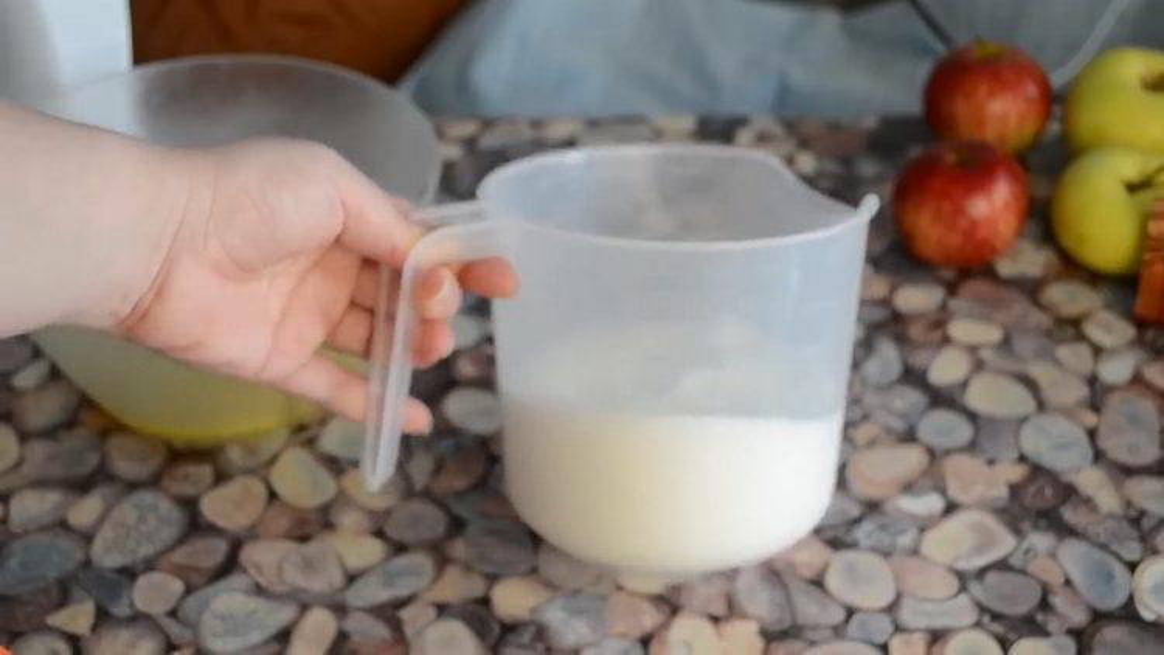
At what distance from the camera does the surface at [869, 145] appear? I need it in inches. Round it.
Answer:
Around 48 inches.
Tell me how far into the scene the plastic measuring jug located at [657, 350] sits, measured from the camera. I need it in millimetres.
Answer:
I'd estimate 850 millimetres.
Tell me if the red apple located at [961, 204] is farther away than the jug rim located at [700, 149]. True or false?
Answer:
true
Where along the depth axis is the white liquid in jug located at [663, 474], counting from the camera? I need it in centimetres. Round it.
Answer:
It's roughly 85 centimetres from the lens.
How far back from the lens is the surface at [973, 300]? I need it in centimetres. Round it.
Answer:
The depth is 109 centimetres.
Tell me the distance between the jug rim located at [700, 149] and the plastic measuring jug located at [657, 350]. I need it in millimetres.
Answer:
~92 millimetres
